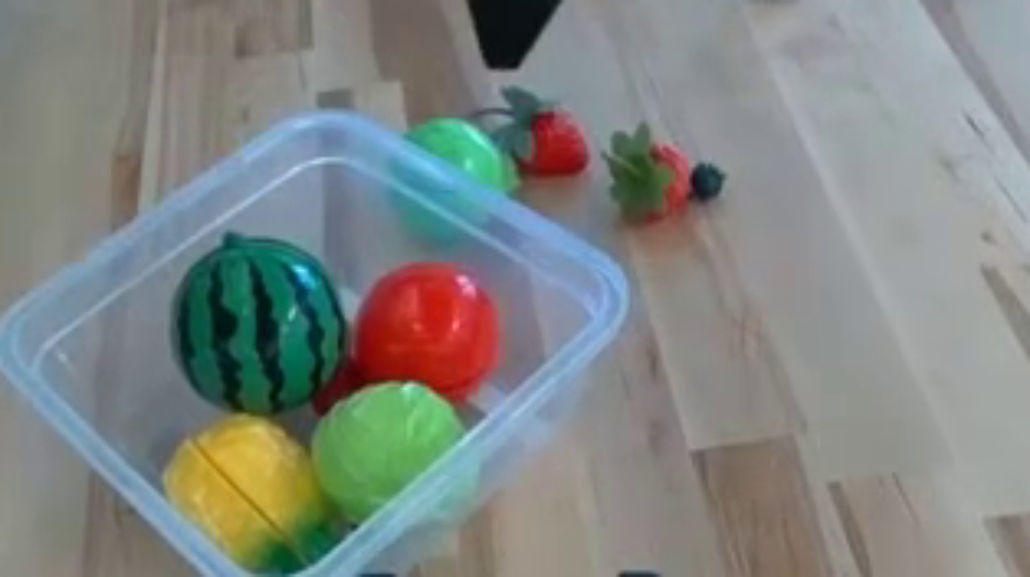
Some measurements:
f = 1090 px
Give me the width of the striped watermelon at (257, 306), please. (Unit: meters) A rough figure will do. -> 0.06 meters
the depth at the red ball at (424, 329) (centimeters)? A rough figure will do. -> 39 centimeters
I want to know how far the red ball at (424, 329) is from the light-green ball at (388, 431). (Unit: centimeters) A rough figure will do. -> 5 centimeters
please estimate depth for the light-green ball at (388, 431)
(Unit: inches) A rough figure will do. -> 14 inches
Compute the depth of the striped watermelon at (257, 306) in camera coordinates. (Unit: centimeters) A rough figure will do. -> 38 centimeters
